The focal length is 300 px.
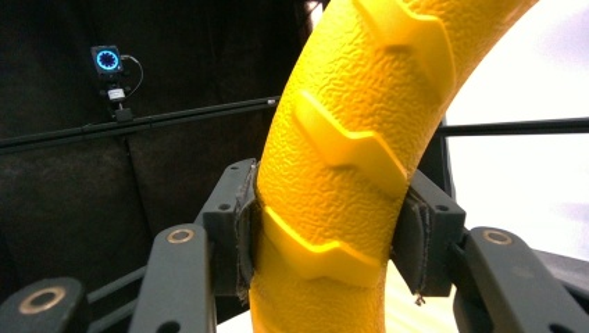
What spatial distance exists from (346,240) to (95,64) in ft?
3.497

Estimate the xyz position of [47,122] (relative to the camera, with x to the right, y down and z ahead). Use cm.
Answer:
(-73.0, -12.9, 88.8)

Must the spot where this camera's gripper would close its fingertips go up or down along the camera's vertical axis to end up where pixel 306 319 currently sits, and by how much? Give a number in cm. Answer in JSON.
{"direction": "down", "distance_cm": 3.4}

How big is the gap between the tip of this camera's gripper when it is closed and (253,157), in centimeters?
114.9

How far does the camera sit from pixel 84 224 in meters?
0.965

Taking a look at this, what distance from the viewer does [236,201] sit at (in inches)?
3.02

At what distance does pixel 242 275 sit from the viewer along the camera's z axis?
7.8 cm

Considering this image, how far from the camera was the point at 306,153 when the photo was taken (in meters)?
0.070

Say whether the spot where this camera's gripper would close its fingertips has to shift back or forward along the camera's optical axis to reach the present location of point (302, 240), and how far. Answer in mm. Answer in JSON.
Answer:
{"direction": "back", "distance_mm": 39}

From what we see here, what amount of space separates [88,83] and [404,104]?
3.678ft

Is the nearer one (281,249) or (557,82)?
(281,249)

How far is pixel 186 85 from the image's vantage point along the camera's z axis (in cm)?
109.4

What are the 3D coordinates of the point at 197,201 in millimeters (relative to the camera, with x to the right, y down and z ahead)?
(-368, 137, 1156)

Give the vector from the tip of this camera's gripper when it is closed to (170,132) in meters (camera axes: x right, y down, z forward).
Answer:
(-0.453, -0.128, 0.970)

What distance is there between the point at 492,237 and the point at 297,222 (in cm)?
4.5

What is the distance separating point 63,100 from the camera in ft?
2.965

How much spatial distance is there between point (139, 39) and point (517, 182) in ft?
5.266

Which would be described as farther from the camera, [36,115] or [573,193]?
[573,193]

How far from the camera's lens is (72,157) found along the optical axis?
94.5 cm

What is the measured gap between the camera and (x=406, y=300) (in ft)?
1.653

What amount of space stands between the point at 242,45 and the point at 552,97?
3.731 ft

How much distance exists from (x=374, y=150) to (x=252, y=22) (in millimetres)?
1274

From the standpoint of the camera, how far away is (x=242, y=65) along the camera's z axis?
1192mm

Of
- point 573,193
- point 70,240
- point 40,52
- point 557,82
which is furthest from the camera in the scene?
point 573,193

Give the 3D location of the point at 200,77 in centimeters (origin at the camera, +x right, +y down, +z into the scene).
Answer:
(-34.5, -33.1, 111.6)

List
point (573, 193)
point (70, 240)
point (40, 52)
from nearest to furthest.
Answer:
point (40, 52)
point (70, 240)
point (573, 193)

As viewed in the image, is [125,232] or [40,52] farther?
[125,232]
